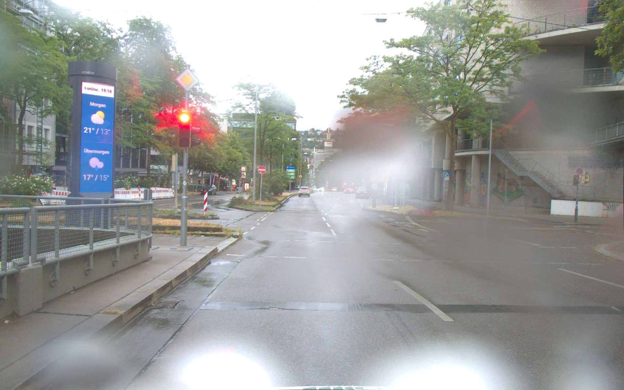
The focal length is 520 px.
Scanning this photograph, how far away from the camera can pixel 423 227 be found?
25212 millimetres

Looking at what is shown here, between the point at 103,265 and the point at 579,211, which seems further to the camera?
the point at 579,211

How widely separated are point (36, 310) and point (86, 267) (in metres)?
1.48

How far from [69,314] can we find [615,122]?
4402cm

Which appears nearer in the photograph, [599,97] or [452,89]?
[452,89]

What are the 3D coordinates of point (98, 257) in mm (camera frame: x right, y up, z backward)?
(-3225, -920, -7732)

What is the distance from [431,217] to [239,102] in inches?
907

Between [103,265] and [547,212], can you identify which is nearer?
[103,265]

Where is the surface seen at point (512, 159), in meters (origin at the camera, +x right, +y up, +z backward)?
(15.90, 2.52, -42.82)

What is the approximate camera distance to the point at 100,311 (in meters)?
6.07

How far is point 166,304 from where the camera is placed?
23.7ft

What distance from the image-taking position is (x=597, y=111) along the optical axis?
144 ft

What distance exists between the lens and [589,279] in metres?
9.90

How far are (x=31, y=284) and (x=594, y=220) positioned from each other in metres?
32.7

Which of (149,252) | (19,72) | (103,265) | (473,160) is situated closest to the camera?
(103,265)

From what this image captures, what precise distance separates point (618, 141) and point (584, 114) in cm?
1271

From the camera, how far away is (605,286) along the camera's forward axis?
30.3ft

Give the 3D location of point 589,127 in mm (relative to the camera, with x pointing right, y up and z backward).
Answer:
(23477, 5279, -45302)

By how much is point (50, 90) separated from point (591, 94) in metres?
37.6

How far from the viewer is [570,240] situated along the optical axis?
1874cm

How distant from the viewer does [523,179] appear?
1681 inches

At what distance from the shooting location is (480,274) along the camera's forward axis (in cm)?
1038

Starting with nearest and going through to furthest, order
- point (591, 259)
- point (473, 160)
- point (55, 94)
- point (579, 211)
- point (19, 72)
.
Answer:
point (591, 259)
point (19, 72)
point (55, 94)
point (579, 211)
point (473, 160)
